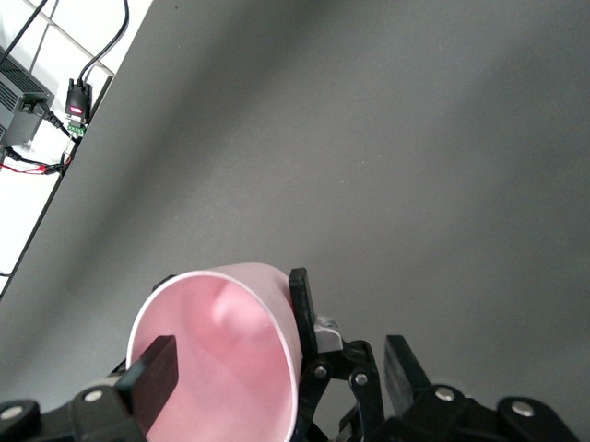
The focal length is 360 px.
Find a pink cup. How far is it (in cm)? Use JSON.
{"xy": [228, 315], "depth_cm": 22.2}
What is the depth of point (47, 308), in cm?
76.4
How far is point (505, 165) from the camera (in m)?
0.47
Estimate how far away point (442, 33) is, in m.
0.44
